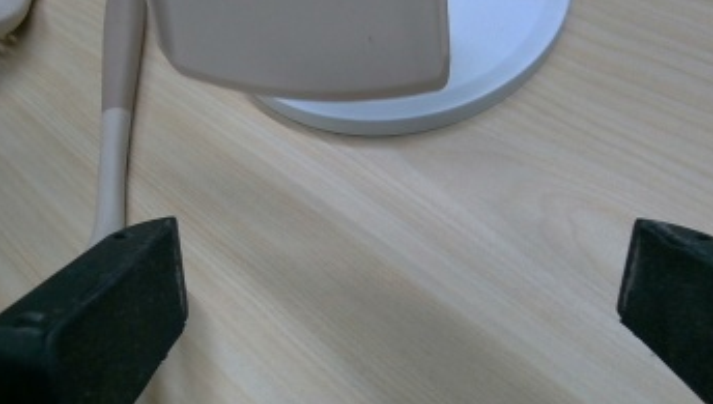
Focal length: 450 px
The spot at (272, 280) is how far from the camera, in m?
0.208 m
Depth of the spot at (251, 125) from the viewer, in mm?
249 mm
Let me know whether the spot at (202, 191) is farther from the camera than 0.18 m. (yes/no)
yes
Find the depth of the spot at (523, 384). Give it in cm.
17.6 cm
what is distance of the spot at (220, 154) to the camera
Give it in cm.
24.3 cm
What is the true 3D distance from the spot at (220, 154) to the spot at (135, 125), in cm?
6.0 cm
